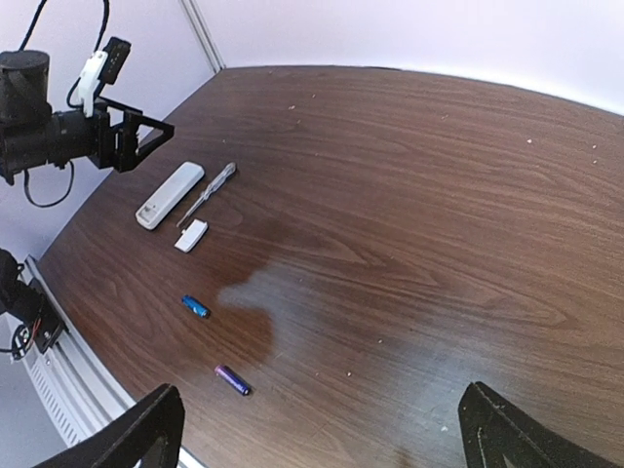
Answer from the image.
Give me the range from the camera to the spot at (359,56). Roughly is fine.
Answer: Roughly 637 mm
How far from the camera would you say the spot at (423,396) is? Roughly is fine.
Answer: Roughly 255 mm
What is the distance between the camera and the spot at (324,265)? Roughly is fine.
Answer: Roughly 363 mm
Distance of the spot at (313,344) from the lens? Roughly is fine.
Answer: Roughly 310 mm
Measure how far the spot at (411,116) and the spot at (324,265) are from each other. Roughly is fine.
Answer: Roughly 289 mm
